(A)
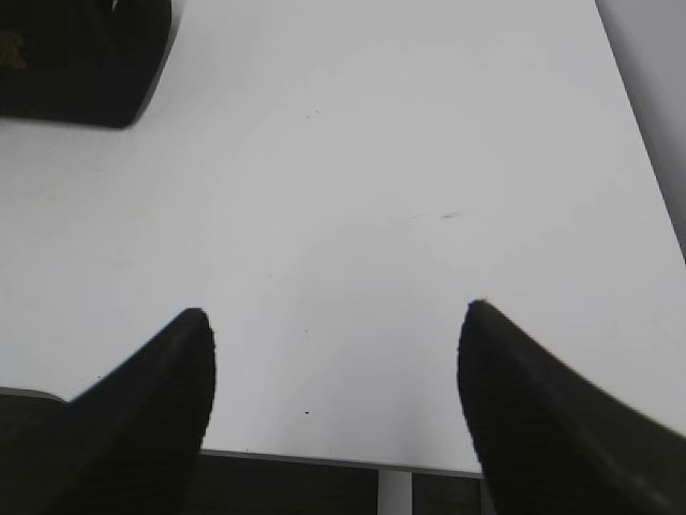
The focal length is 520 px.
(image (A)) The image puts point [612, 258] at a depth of forty-one centimetres.
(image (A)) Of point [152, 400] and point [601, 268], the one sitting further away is point [601, 268].
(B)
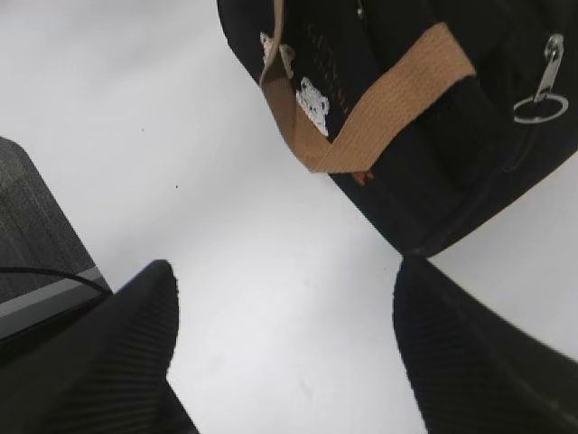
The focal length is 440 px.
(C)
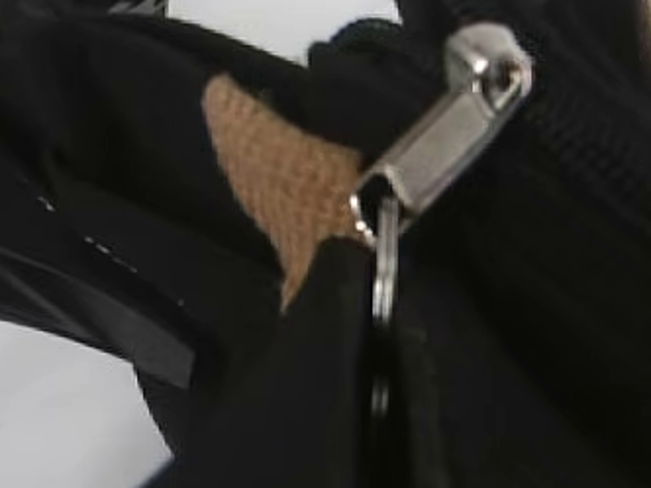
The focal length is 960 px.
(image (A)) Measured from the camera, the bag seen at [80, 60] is forty-one centimetres away.
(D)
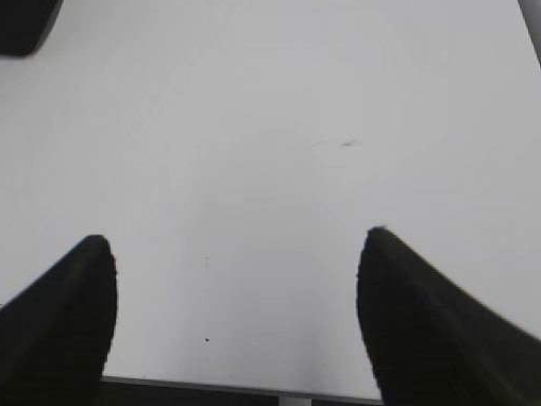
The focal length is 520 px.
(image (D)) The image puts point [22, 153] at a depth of thirty-eight centimetres.
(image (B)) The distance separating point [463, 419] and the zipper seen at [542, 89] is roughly seventeen centimetres.
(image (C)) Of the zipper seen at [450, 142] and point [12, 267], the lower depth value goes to the zipper seen at [450, 142].
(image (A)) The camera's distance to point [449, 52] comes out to fifty-three centimetres.
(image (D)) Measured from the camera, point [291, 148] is forty-one centimetres away.
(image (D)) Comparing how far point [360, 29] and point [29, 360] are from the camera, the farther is point [360, 29].
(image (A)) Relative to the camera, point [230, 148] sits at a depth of forty-four centimetres.
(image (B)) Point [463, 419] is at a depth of eight centimetres.
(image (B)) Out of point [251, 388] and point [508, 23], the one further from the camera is point [251, 388].
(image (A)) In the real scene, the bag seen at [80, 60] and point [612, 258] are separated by forty-four centimetres, point to point.
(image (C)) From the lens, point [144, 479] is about thirty-two centimetres away.
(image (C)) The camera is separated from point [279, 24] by forty centimetres.
